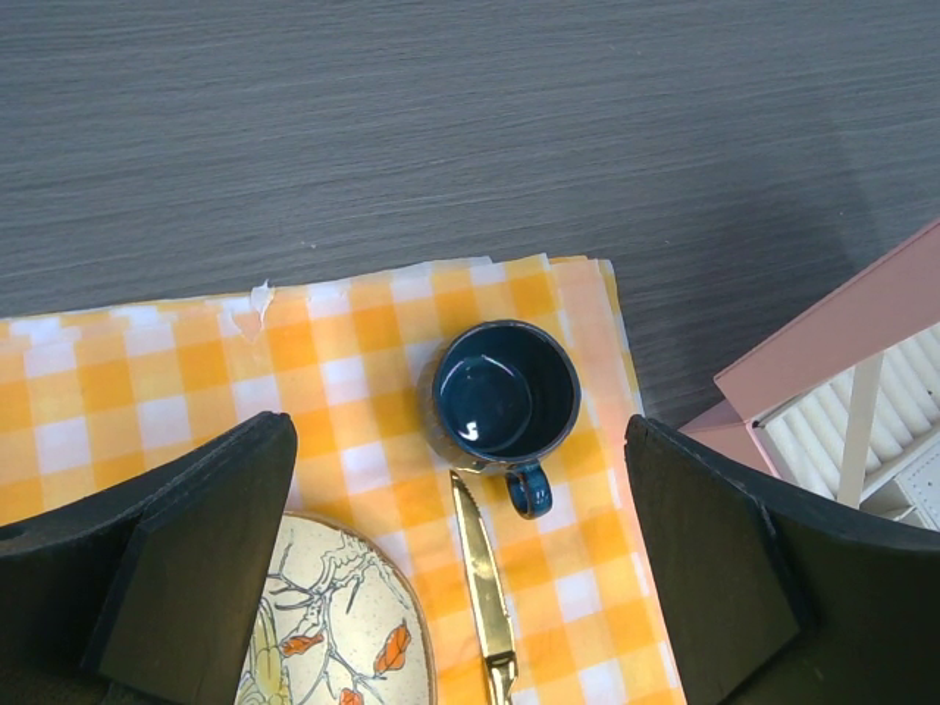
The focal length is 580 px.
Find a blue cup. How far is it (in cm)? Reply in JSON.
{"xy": [501, 389], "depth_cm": 34.8}
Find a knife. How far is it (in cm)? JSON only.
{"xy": [494, 627], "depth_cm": 32.1}
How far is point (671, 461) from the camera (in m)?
0.116
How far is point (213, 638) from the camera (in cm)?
10.1
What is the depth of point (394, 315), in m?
0.348
